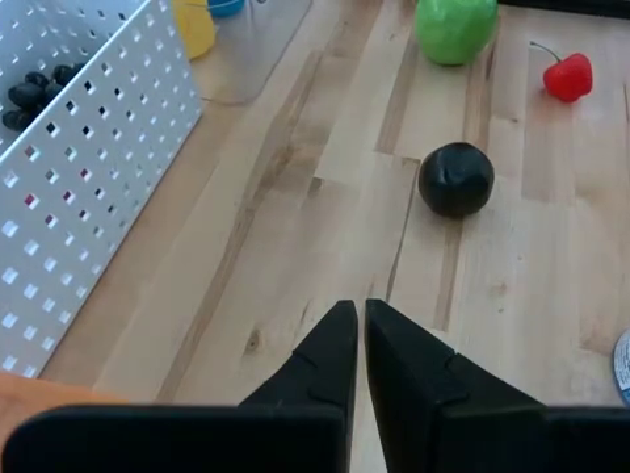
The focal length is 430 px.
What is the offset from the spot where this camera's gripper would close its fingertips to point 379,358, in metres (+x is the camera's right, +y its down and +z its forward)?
(0.001, 0.005, -0.023)

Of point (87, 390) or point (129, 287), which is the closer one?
point (87, 390)

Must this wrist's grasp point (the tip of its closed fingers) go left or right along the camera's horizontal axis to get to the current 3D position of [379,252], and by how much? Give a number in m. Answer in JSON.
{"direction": "right", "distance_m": 0.038}

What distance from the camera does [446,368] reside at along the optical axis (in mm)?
68

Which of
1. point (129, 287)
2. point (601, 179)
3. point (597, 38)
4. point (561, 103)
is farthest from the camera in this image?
point (597, 38)

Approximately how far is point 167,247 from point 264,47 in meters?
0.27

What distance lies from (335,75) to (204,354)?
0.31 m

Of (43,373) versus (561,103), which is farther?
(561,103)

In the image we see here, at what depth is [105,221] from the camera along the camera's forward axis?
314mm

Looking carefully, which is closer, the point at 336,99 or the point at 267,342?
the point at 267,342

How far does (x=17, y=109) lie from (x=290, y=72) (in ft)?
0.84

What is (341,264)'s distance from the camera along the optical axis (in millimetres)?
324

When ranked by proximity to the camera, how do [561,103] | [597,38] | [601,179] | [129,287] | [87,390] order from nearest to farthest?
[87,390] < [129,287] < [601,179] < [561,103] < [597,38]

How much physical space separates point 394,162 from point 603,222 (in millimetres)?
175

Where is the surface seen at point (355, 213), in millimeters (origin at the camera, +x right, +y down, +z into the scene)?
(33, -19, 349)

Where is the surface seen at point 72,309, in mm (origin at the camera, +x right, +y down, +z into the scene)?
(-171, 51, 300)

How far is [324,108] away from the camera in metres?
0.42

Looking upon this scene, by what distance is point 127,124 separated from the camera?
1.035 feet

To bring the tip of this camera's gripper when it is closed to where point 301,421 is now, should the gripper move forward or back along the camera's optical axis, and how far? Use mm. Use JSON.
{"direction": "back", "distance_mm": 75}

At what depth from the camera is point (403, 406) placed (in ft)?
0.24

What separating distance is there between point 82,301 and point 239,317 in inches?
4.56

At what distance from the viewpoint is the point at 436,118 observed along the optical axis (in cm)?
40.6

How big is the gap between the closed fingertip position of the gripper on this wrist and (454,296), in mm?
217

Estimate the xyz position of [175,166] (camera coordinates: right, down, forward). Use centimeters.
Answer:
(-12.6, -6.3, 38.5)

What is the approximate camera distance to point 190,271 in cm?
32.5

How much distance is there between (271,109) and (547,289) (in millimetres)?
293

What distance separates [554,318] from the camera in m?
0.29
